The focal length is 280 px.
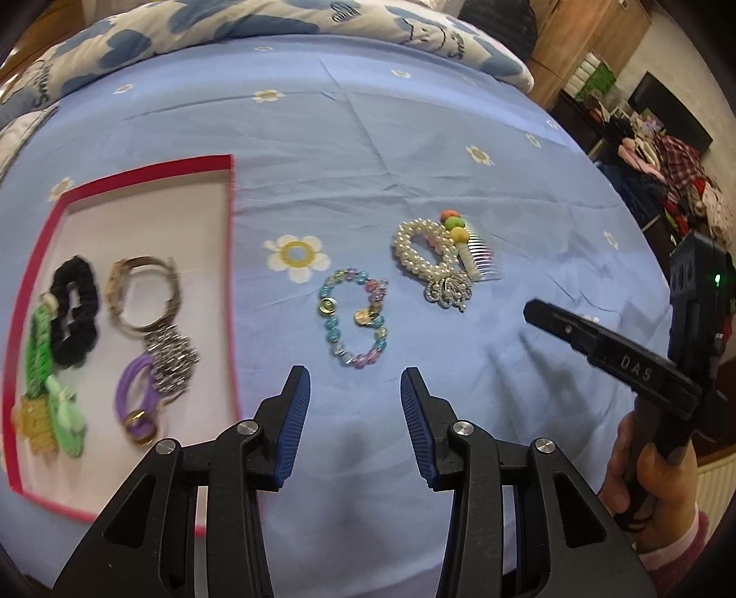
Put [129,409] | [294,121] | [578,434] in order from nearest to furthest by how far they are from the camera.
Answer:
[129,409] < [578,434] < [294,121]

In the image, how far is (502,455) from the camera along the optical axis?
68mm

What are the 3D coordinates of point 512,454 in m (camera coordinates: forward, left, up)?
(0.068, -0.048, -0.046)

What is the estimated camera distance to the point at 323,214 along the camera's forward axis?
0.237 m

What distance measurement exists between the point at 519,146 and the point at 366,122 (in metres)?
0.346

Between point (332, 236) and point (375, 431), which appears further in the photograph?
point (332, 236)

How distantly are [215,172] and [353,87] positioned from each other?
1.021ft

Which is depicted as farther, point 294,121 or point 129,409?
point 294,121

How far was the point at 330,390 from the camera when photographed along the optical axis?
17.0cm

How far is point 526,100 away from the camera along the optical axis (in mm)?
707

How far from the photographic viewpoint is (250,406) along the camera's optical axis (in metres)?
0.154

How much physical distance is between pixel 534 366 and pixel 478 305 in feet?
0.252

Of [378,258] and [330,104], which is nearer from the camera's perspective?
[378,258]

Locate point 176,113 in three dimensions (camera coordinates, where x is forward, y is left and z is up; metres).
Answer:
(0.271, 0.249, 0.265)

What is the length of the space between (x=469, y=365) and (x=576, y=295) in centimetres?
20.5

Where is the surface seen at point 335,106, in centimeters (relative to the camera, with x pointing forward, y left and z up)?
(33.2, 2.9, 27.8)

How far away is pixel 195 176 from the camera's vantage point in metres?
0.222

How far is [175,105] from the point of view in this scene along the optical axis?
0.280m

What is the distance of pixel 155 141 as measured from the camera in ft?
0.788

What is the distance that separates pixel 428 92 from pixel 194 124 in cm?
44.6

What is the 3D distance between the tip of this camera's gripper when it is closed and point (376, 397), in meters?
0.051

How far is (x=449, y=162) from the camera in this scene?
1.076 ft

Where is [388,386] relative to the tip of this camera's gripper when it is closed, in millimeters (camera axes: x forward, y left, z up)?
(48, -21, -19)

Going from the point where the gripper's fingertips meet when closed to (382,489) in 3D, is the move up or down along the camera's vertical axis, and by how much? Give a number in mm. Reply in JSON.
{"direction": "down", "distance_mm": 77}

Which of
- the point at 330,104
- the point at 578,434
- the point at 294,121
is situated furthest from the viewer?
the point at 330,104

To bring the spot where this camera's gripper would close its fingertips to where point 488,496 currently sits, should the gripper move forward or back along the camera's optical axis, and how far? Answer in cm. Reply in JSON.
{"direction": "back", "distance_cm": 8.1}

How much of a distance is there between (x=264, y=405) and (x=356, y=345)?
0.103 m
